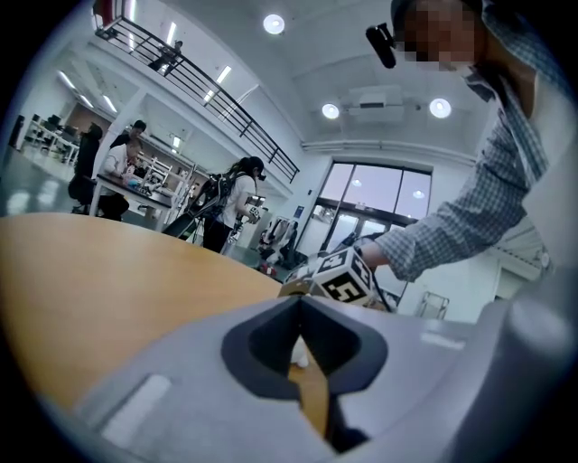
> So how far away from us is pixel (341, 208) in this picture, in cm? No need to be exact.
Approximately 376 centimeters
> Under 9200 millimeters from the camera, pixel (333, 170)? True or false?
True
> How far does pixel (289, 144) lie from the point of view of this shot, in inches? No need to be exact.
Approximately 159 inches
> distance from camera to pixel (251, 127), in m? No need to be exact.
Approximately 2.97 meters
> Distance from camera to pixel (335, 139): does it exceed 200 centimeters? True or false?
True
